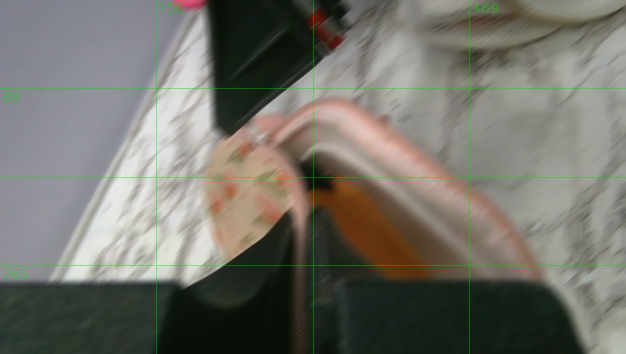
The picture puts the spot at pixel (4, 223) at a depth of fifty-eight centimetres.
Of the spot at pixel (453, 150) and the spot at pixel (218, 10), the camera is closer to the spot at pixel (218, 10).
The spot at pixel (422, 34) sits thirty-four centimetres from the camera.
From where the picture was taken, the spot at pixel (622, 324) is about twenty-four centimetres away.
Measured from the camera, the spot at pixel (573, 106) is twenty-nine centimetres away.
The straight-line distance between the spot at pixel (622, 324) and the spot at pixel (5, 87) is seventy-two centimetres.
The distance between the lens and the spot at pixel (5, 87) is fifty-four centimetres.
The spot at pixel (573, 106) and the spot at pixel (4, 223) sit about seventy-two centimetres from each other.
